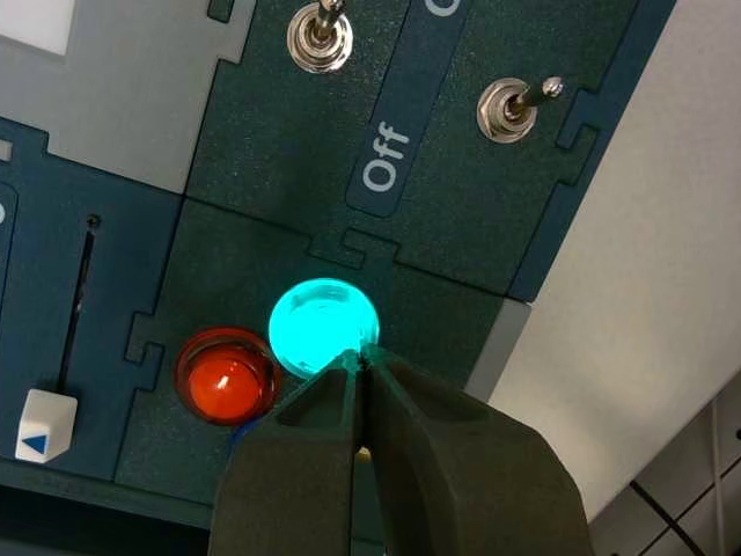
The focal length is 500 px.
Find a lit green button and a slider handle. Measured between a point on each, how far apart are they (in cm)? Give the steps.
Lit green button: pixel (322, 326), depth ≈ 14.4 cm
Slider handle: pixel (48, 425), depth ≈ 14.1 cm
Offset in the image plane ≈ 8.3 cm
Depth offset = 14.4 - 14.1 = 0.3 cm
Distance = √(offset in the image plane² + depth offset²) = √(8.3² + 0.3²) = 8.3 cm
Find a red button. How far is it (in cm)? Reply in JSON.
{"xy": [226, 378], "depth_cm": 14.6}
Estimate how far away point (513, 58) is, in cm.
13.2
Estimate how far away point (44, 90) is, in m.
0.128
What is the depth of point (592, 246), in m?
0.241
